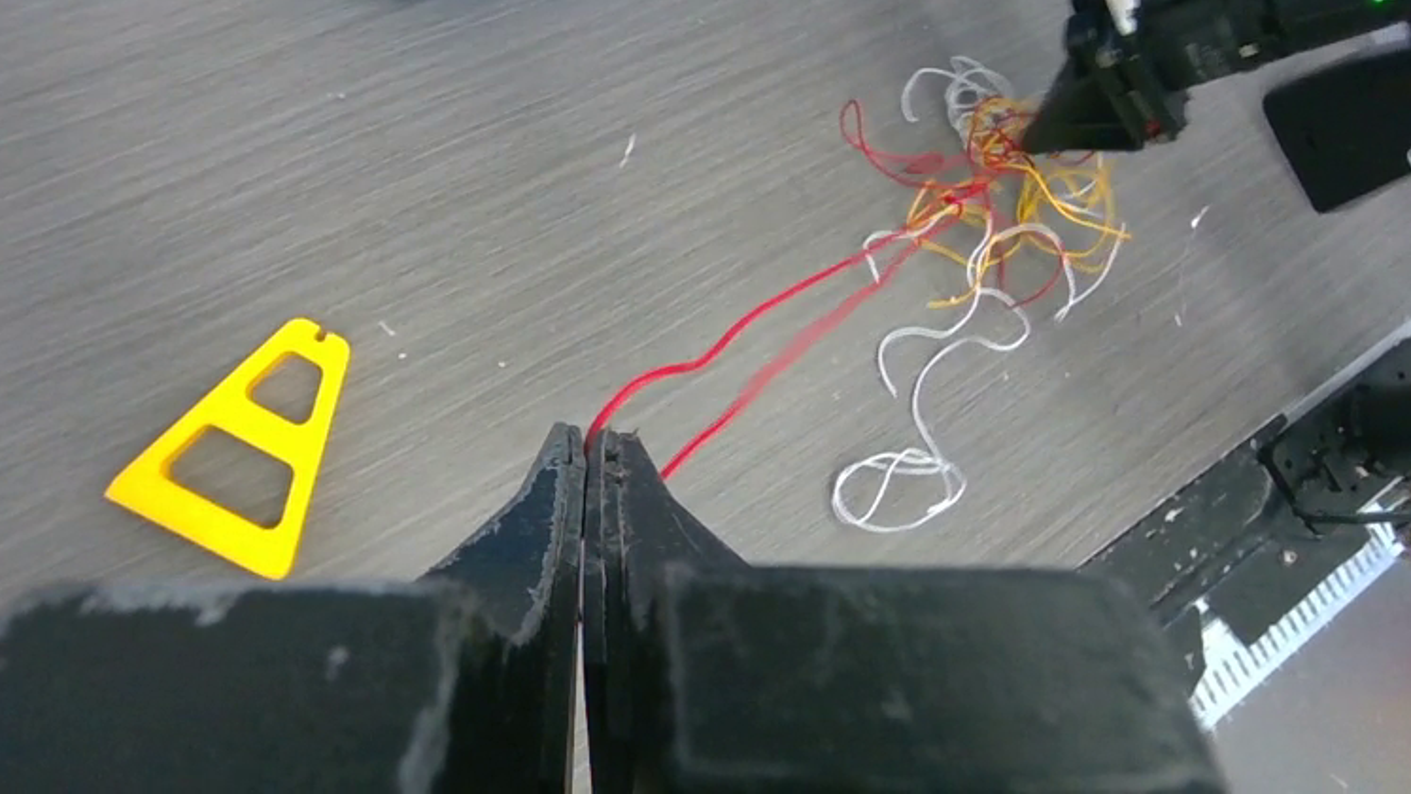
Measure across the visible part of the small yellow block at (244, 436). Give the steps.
True size ≈ 12.4 cm
Opposite edges: (192, 542), (303, 320)
Size in the image = sqrt((303 - 192)^2 + (542 - 320)^2) = 248 px
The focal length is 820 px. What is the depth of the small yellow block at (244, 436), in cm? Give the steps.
Depth = focal length * true size / size in the image = 820 * 12.4 / 248 = 41.0 cm
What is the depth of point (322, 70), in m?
0.488
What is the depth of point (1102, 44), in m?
0.452
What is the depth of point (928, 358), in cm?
53.8
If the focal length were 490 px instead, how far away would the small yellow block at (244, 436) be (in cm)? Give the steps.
Depth = focal length * true size / size in the image = 490 * 12.4 / 248 = 24.5 cm
